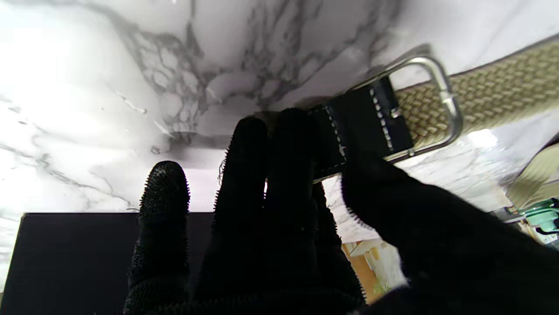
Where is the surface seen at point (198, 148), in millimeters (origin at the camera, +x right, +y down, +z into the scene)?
(-42, -7, 133)

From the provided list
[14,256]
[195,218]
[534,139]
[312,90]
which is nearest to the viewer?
[312,90]

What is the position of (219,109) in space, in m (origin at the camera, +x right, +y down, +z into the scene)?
(-0.025, -0.023, 0.110)

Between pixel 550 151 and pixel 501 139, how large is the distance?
0.472ft

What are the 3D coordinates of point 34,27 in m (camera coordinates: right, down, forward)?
(-0.067, -0.037, 0.066)

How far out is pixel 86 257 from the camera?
162mm

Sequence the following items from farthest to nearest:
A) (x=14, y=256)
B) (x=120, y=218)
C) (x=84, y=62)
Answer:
(x=120, y=218), (x=14, y=256), (x=84, y=62)

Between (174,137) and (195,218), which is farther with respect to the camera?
(195,218)

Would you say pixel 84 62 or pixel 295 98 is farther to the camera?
pixel 295 98

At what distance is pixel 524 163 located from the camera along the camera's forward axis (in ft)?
1.019

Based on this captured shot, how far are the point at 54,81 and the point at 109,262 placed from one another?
0.137 metres

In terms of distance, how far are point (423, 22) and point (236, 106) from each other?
0.082 metres

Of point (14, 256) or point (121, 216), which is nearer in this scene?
point (14, 256)

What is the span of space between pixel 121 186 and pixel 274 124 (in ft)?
0.346

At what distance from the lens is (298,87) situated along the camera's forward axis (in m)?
0.108

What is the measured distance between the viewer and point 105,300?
156 millimetres

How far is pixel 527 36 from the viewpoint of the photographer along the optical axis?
4.24 inches

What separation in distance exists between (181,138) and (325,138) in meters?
0.072

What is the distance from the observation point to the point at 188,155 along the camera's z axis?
13.6cm

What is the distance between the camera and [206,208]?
8.41 inches

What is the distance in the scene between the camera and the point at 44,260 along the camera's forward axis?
150 mm

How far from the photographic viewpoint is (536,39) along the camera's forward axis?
10.9cm

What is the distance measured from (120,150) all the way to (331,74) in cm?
10.9
